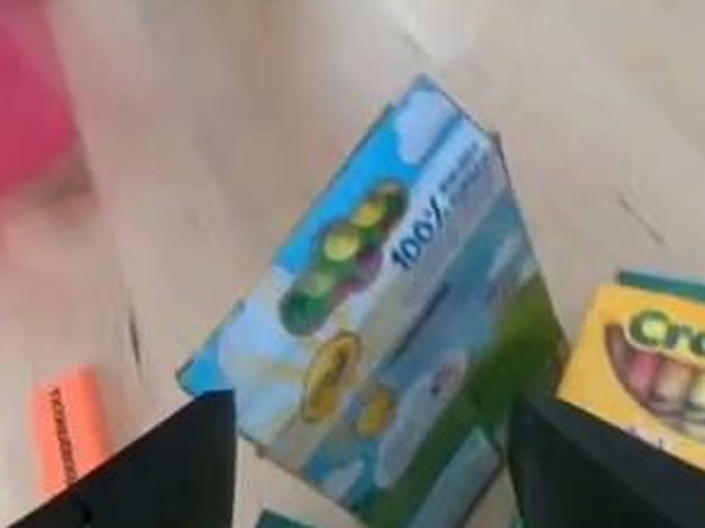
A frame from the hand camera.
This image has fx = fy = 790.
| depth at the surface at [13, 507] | 26.1 centimetres. |
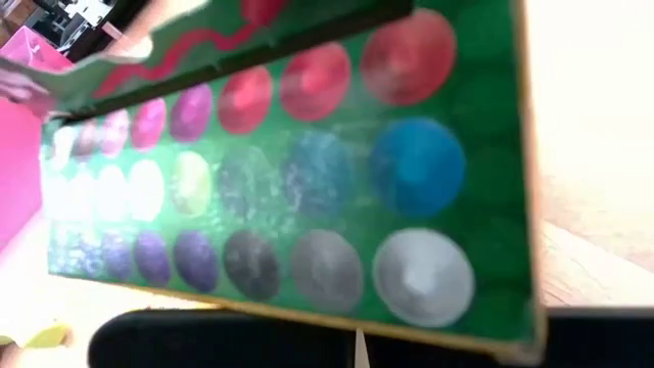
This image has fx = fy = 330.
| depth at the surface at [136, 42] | 36.2 centimetres. |
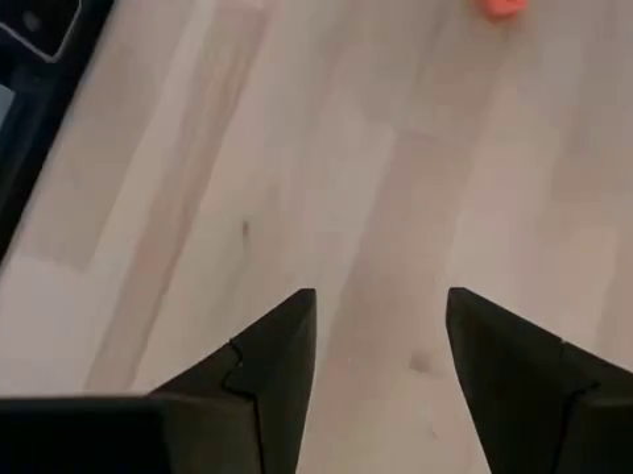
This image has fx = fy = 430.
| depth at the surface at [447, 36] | 25.2 centimetres. |
